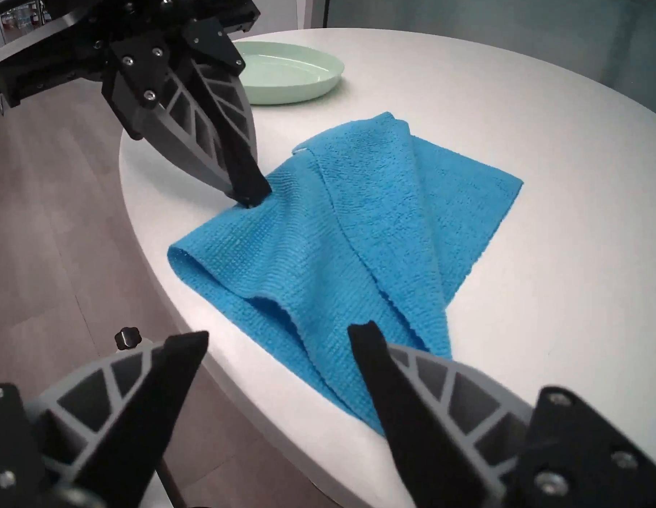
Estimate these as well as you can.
<question>Tell me the distance from the viewpoint to the table at <570, 141>. I need it in m. Tell me briefly.</question>
<answer>About 0.361 metres from the camera.</answer>
<question>how far the table at <570, 141> from the napkin at <345, 241>
I need it in m. Tell me briefly.</question>
<answer>~0.323 metres</answer>
<question>Am I right that point <599, 70> is closer to the camera than the napkin at <345, 241>, or not? Return a boolean.</question>
<answer>False</answer>
<question>What depth would a depth sensor at the camera report for point <228, 45>? I need it in m. Tell me briefly.</question>
<answer>The depth is 0.171 metres.</answer>
<question>Please report the distance between the lens and point <609, 90>. I need it in m. Tell me briefly.</question>
<answer>Around 0.627 metres.</answer>
